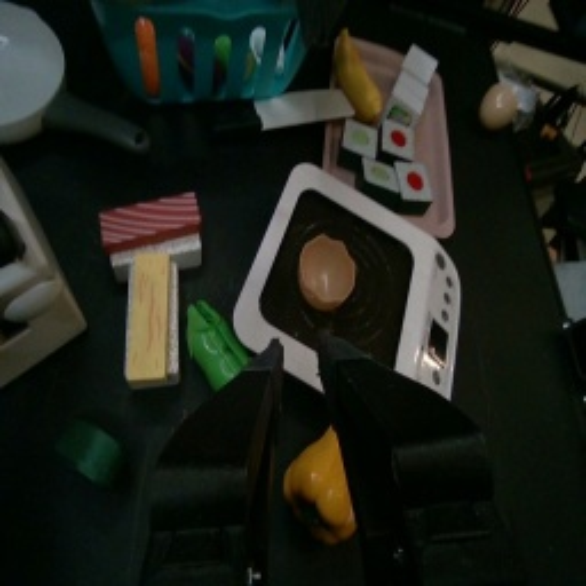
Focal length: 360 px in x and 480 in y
camera range to the banana - 404 millimeters
depth reading for the small yellow-orange veggie - 220 millimeters
pink tray pixel - [440, 186]
the blue basket seen at [207, 53]/the point at [188, 323] closer to camera - the point at [188, 323]
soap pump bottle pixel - soap pump bottle not visible
